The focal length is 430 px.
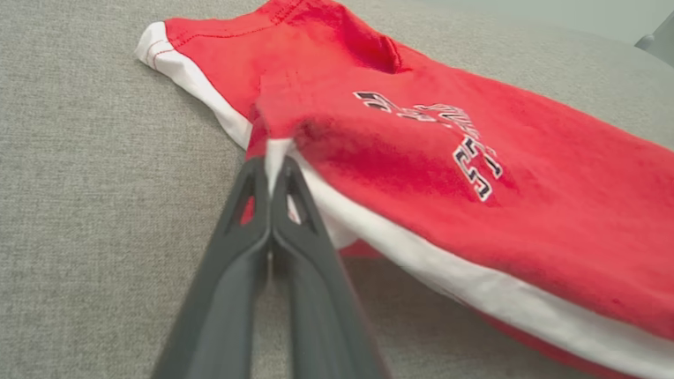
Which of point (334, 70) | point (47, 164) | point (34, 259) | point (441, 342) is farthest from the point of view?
point (334, 70)

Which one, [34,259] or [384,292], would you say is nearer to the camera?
[34,259]

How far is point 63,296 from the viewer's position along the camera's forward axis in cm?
12.7

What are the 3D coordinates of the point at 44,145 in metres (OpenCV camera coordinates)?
(-0.117, -0.017, 0.154)

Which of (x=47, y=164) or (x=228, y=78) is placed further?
(x=228, y=78)

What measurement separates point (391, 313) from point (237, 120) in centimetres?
10.4

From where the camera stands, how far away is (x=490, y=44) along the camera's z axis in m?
0.37

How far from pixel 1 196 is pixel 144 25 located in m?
0.14

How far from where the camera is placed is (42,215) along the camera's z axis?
0.454 feet

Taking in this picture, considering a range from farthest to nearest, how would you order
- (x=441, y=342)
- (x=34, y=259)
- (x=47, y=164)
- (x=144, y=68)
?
(x=144, y=68)
(x=441, y=342)
(x=47, y=164)
(x=34, y=259)

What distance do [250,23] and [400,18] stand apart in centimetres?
15.1

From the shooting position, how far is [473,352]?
17.9cm

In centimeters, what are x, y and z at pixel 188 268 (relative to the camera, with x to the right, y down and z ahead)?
(-5.2, 2.8, 15.0)

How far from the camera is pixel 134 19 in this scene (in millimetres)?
229

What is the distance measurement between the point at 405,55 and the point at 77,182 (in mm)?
205

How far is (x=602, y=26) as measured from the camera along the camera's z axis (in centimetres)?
104.5

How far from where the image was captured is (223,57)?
21.4 cm

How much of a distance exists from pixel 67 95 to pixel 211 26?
0.287ft

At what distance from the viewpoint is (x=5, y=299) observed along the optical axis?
119 millimetres

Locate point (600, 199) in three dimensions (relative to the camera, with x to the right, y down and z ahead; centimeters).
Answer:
(12.1, 0.4, 22.2)

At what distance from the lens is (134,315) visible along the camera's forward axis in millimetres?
133

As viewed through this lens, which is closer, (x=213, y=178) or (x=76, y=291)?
(x=76, y=291)
